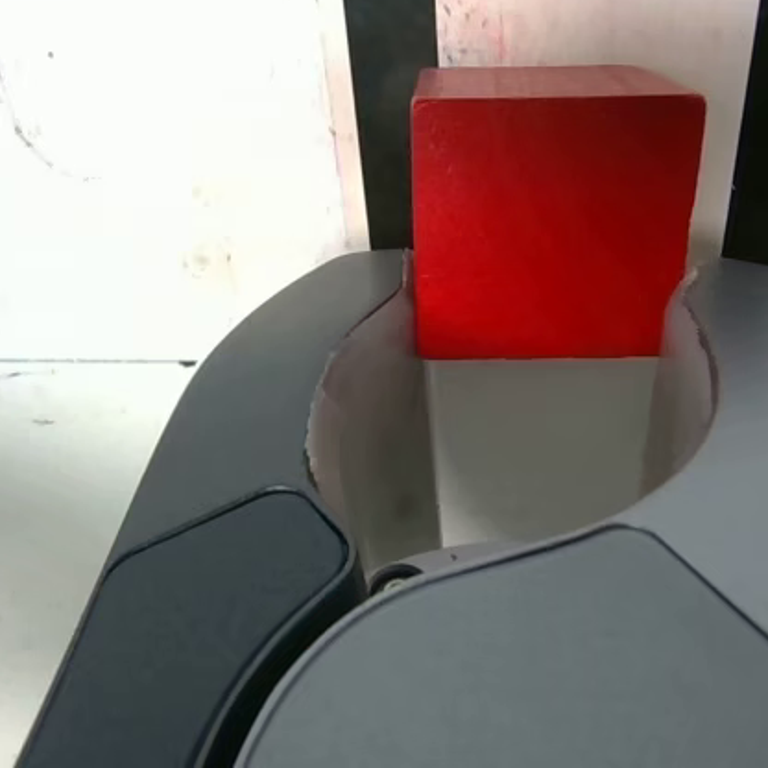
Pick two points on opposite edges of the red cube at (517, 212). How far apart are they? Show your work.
Real size ≈ 4.4 cm
Endpoints: (414, 212), (689, 212)
Apparent size = 689 - 414 = 275 px
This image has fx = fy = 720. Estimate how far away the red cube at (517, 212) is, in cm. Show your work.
Depth = focal length * real size / apparent size = 720 * 4.4 / 275 = 11.5 cm
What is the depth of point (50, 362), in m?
0.194
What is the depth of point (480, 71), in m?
0.138
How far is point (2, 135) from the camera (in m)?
0.162
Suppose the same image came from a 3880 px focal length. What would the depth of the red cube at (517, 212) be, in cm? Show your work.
Depth = focal length * real size / apparent size = 3880 * 4.4 / 275 = 62.1 cm
